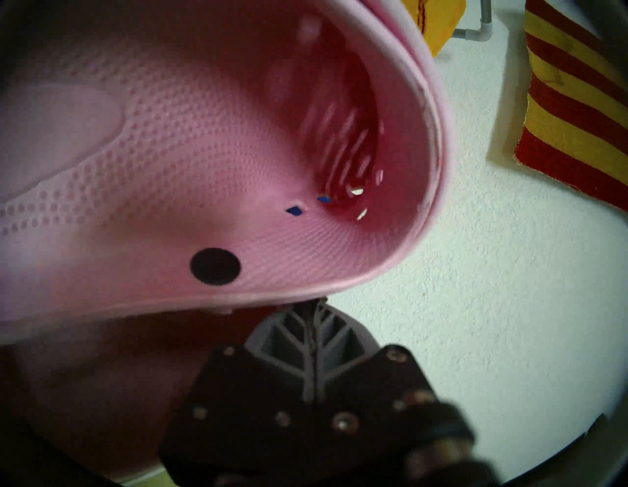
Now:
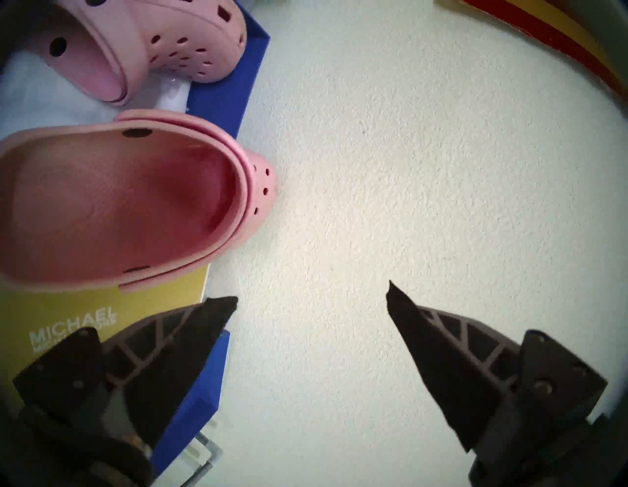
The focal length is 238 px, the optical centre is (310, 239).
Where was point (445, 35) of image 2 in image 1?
[498, 197]
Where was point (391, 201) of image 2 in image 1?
[454, 365]
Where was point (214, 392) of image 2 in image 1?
out of view
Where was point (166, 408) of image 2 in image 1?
on the gripper
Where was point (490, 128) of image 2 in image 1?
[542, 292]
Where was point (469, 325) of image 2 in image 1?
on the gripper
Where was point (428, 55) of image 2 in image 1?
[483, 220]
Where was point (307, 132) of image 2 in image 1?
[364, 289]
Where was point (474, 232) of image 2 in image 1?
[527, 389]
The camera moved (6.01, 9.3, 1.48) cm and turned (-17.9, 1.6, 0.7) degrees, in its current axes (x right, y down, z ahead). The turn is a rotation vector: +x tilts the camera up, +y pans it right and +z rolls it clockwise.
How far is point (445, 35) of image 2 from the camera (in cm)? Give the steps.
Match in image 1: (498, 197)
Lens distortion: too large to triangulate
Depth ≈ 20.5 cm
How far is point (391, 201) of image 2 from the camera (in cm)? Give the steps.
Match in image 1: (454, 365)
Lens distortion: too large to triangulate
Depth ≈ 24.5 cm
